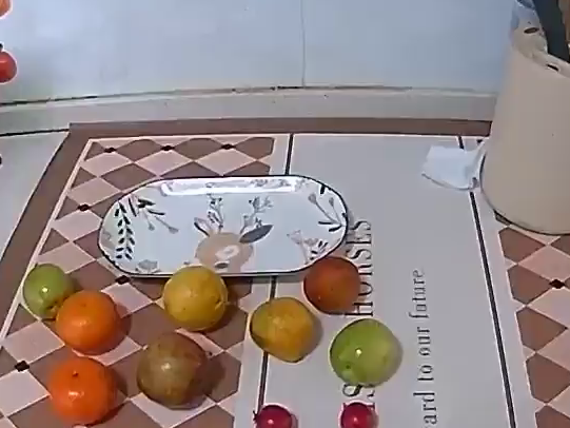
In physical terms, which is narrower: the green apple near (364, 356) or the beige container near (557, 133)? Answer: The green apple
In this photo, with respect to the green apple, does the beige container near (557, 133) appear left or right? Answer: Right
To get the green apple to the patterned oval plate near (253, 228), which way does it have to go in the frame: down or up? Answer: Up
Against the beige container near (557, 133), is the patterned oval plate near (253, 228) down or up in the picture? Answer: Down
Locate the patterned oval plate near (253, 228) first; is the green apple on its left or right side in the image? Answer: Right
